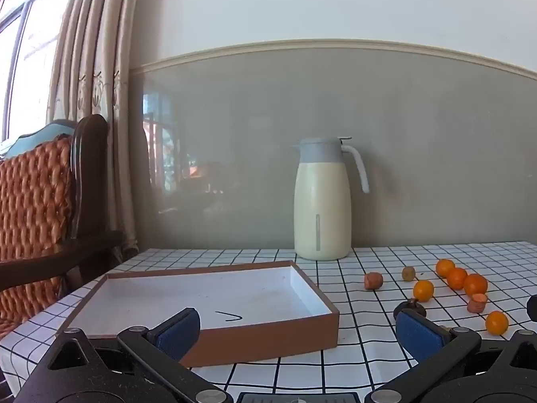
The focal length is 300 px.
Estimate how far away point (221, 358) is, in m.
0.296
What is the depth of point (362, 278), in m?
0.547
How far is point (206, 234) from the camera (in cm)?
80.7
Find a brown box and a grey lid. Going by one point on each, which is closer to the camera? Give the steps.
Brown box: at (258, 339), depth ~ 30.1 cm
Grey lid: at (320, 151), depth ~ 62.1 cm
Comparison: 30.1 < 62.1
Closer: brown box
